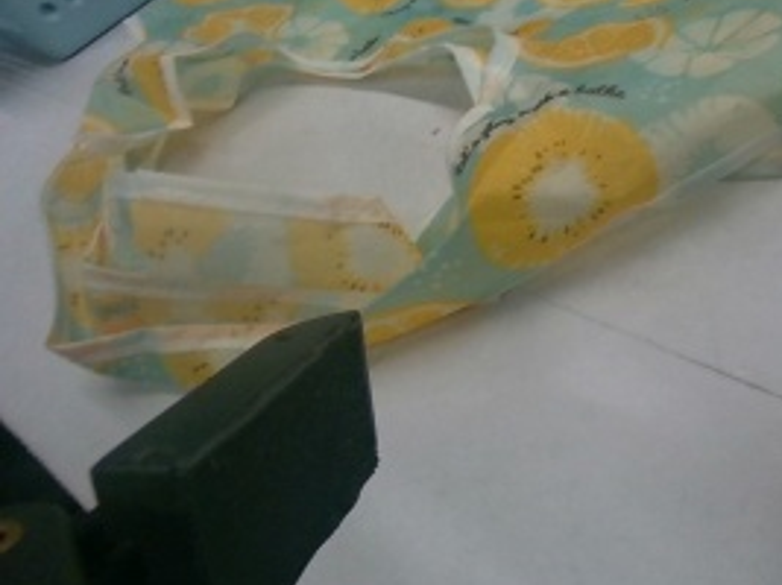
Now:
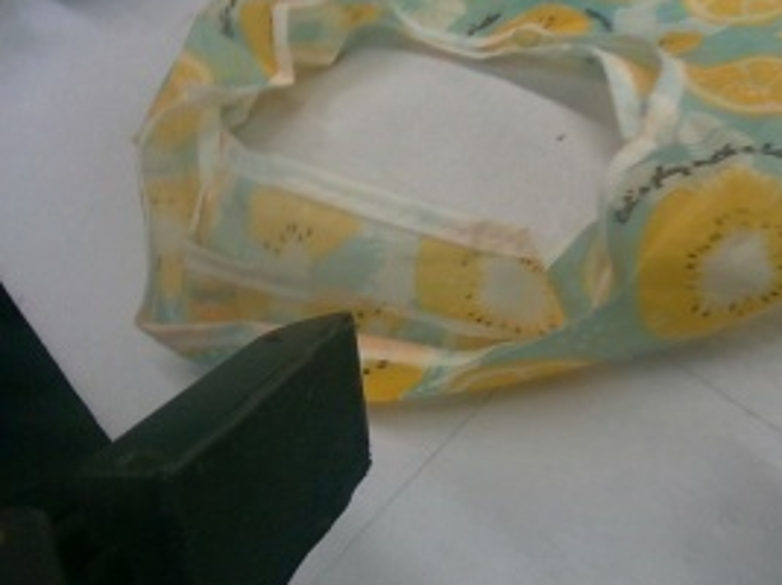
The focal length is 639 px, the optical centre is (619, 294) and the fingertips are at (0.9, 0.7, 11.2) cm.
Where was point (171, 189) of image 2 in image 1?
[82, 234]
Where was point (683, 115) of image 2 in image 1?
[515, 79]
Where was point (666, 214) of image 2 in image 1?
[491, 157]
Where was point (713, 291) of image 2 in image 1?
[544, 216]
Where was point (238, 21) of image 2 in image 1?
[132, 78]
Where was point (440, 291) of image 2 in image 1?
[313, 265]
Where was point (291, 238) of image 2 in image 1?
[170, 242]
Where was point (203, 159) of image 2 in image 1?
[104, 199]
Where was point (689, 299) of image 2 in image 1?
[524, 227]
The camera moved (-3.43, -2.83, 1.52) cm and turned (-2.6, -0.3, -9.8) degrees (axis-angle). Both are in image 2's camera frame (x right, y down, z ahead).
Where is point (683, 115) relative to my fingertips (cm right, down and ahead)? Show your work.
Same point in image 1: (515, 79)
Lens distortion: small
Without the rotation = (515, 79) rotated by (2.6, 0.3, 9.8) degrees = (558, 32)
Disparity in x = 558 − 683 = -125 px
Pixels from centre = 558 − 619 = -61 px
Depth = (focal length × move right − pixels from centre × move ahead) ÷ disparity = (639 × (-3.43) − (-61) × 1.52) ÷ (-125) = (-2191.77 − (-92.72)) ÷ (-125) = -2099.05 ÷ (-125) = 16.8 cm
Right of the camera = (x − centre x) × depth ÷ focal length = (683 − 619) × 16.8 ÷ 639 = 1.7 cm
Down from the camera = (y − centre y) × depth ÷ focal length = (115 − 294) × 16.8 ÷ 639 = -4.7 cm
From the fingertips = (right, down, depth) − fingertips = (1.7, -4.7, 16.8) − (0.9, 0.7, 11.2) = (0.8, -5.4, 5.6) cm
Is that point where the fingertips would close? no
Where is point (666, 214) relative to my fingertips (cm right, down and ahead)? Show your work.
Same point in image 1: (491, 157)
Lens distortion: small
Without the rotation = (491, 157) rotated by (2.6, 0.3, 9.8) degrees = (521, 107)
Disparity in x = 521 − 666 = -145 px
Pixels from centre = 521 − 619 = -98 px
Depth = (focal length × move right − pixels from centre × move ahead) ÷ disparity = (639 × (-3.43) − (-98) × 1.52) ÷ (-145) = (-2191.77 − (-148.96)) ÷ (-145) = -2042.81 ÷ (-145) = 14.1 cm
Right of the camera = (x − centre x) × depth ÷ focal length = (666 − 619) × 14.1 ÷ 639 = 1.0 cm
Down from the camera = (y − centre y) × depth ÷ focal length = (214 − 294) × 14.1 ÷ 639 = -1.8 cm
From the fingertips = (right, down, depth) − fingertips = (1.0, -1.8, 14.1) − (0.9, 0.7, 11.2) = (0.1, -2.5, 2.9) cm
Is that point where the fingertips would close? no
